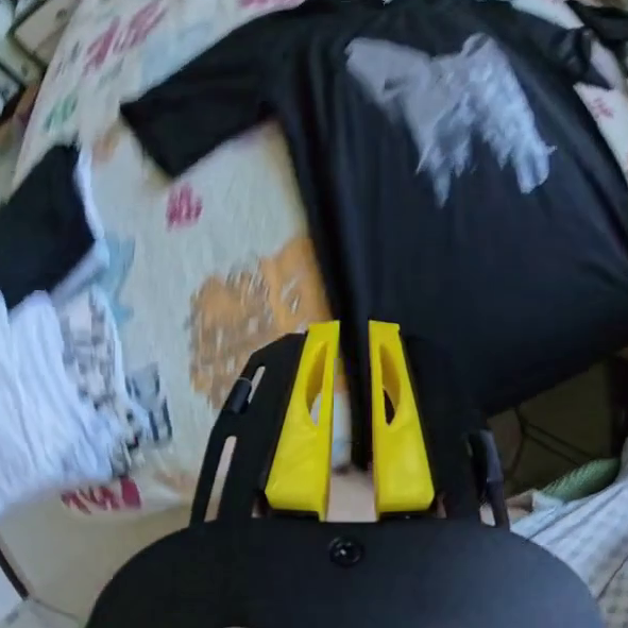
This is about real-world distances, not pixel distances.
the spot at [531, 388] → the spot at [521, 395] length ... 0.019 meters
lens-to-spot at [509, 391] distance ... 0.305 meters
distance camera to the spot at [531, 388] ... 0.300 meters
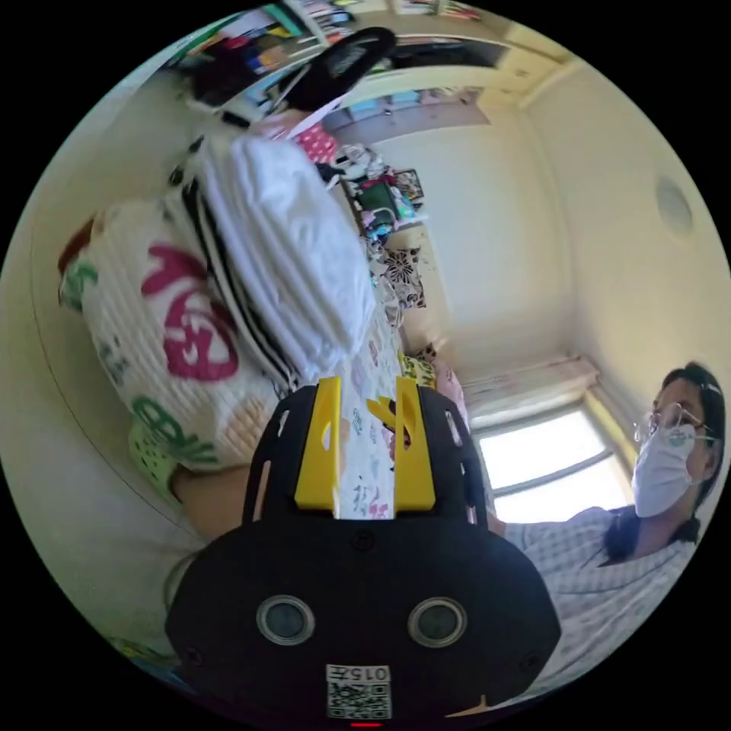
the spot at [413, 333] → the spot at [521, 276] length ... 1.517 meters
lens-to-spot at [536, 379] distance ... 2.133 meters
distance camera to the spot at [528, 382] ... 2.153 meters
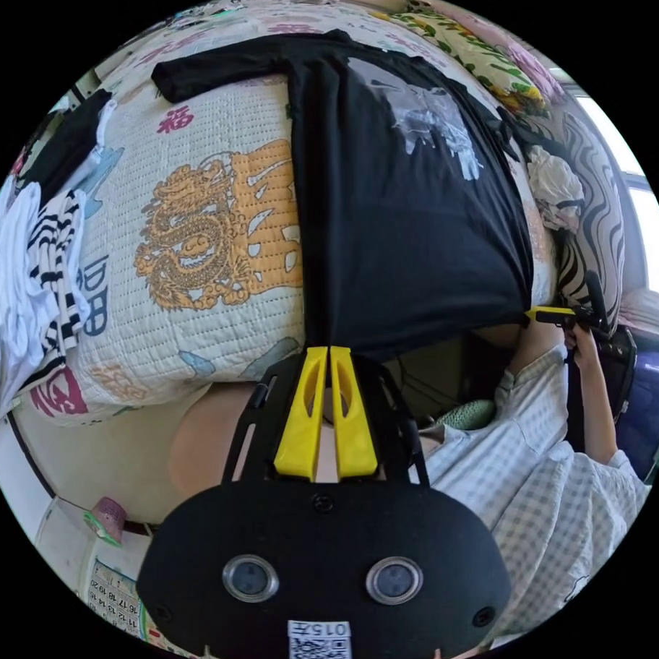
the spot at [469, 201] → the spot at [266, 327] length ... 0.344 meters
lens-to-spot at [266, 327] distance ... 0.184 meters
distance camera to the spot at [222, 255] ... 0.165 meters
